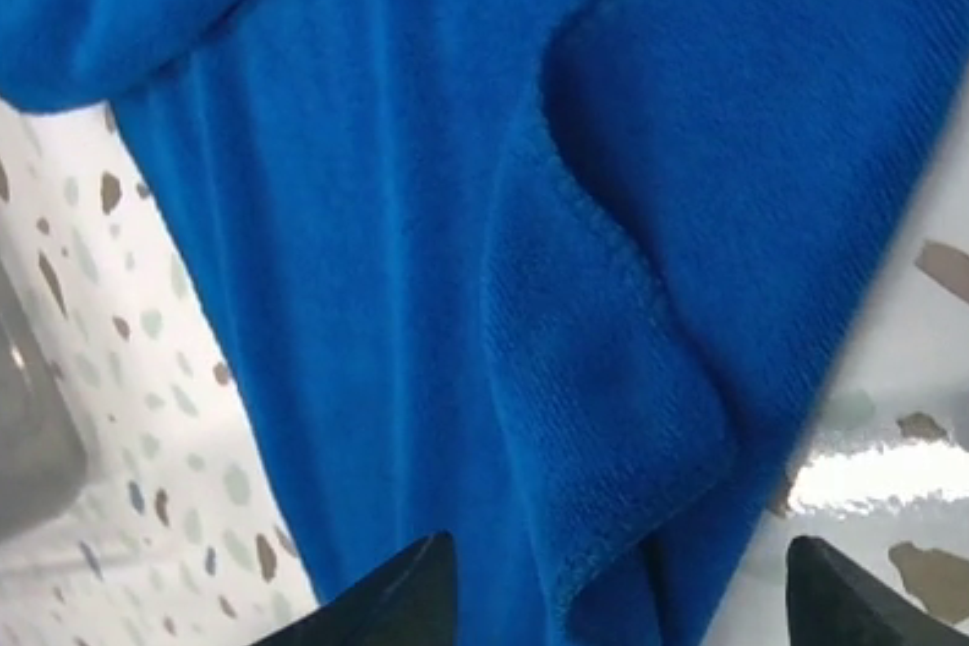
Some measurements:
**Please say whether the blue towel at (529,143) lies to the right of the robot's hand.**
no

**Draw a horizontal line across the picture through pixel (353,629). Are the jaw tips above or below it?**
Above.

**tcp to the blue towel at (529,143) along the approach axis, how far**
6.4 centimeters forward.

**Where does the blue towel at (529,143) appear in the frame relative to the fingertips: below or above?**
Above.

